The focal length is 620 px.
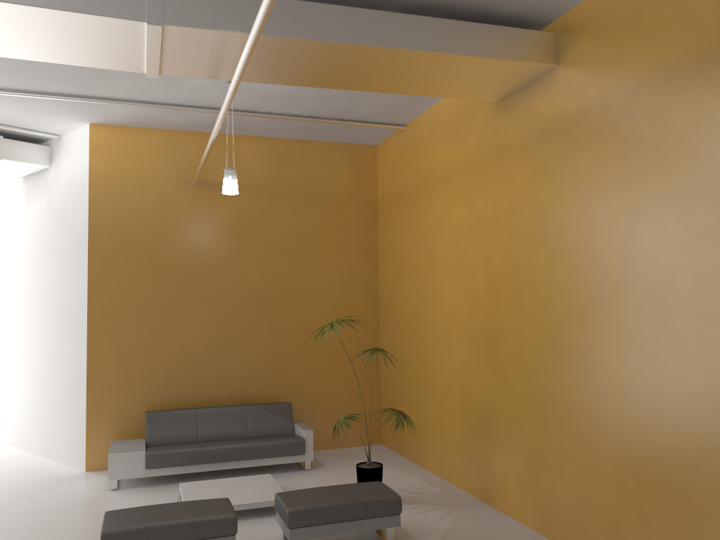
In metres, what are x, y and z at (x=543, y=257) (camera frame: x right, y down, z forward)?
(1.63, -0.11, 5.54)

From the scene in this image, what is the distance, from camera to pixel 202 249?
28.1 feet

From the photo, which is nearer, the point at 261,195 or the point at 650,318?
the point at 650,318

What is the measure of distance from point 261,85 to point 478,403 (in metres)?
4.17

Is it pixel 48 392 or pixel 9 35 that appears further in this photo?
pixel 48 392

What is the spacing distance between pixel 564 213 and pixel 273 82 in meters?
2.77

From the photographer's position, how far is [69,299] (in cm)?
839

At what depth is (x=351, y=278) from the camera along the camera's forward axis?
9.25 metres

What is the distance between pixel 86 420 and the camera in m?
7.96

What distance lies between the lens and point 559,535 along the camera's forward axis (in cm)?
531

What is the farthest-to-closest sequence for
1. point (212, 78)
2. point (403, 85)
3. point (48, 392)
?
point (48, 392) → point (403, 85) → point (212, 78)

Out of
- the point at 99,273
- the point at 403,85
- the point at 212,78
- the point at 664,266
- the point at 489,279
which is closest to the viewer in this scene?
the point at 664,266

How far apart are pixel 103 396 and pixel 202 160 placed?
3353 mm

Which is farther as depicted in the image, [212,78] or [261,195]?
[261,195]

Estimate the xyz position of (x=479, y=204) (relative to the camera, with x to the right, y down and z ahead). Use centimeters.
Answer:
(127, -70, 659)

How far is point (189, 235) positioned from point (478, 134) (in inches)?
164

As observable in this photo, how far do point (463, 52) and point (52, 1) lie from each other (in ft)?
9.88

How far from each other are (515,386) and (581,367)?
1.01 meters

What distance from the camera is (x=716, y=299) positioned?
3.87 metres

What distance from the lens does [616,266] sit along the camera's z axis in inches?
184

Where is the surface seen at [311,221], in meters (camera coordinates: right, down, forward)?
(-0.71, -0.71, 9.10)

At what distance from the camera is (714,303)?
12.7ft

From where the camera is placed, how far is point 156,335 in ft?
27.3
